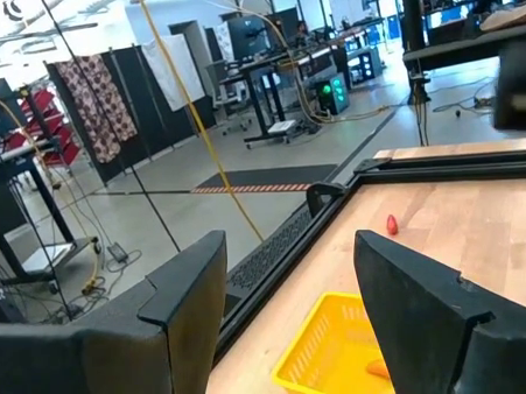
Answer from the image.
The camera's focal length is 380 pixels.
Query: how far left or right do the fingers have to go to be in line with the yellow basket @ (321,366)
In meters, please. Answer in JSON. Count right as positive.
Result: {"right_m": 0.046}
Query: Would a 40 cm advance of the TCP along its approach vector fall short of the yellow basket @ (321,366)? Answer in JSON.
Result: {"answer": false}
